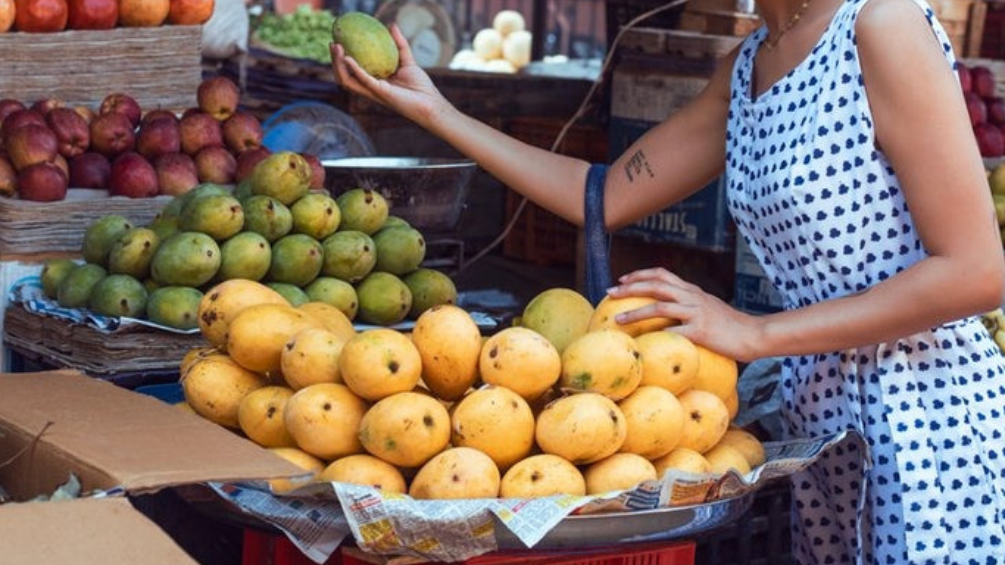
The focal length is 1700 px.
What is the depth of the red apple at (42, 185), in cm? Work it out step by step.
Edges: (16, 182), (68, 182)
Physical size ≈ 11.8 cm
Size in the image = 68 - 16 = 52 px
Depth = focal length × physical size / size in the image = 1700 × 11.8 / 52 = 385.8 cm
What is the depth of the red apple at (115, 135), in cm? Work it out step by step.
Edges: (110, 112), (110, 158)
Physical size ≈ 11.2 cm
Size in the image = 158 - 112 = 46 px
Depth = focal length × physical size / size in the image = 1700 × 11.2 / 46 = 413.9 cm
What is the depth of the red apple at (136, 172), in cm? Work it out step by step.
Edges: (108, 178), (158, 179)
Physical size ≈ 11.7 cm
Size in the image = √((158 - 108)² + (179 - 178)²) = 50 px
Depth = focal length × physical size / size in the image = 1700 × 11.7 / 50 = 397.8 cm
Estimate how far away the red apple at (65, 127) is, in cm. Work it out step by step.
Edges: (57, 105), (80, 154)
Physical size ≈ 13.1 cm
Size in the image = √((80 - 57)² + (154 - 105)²) = 54 px
Depth = focal length × physical size / size in the image = 1700 × 13.1 / 54 = 412.4 cm
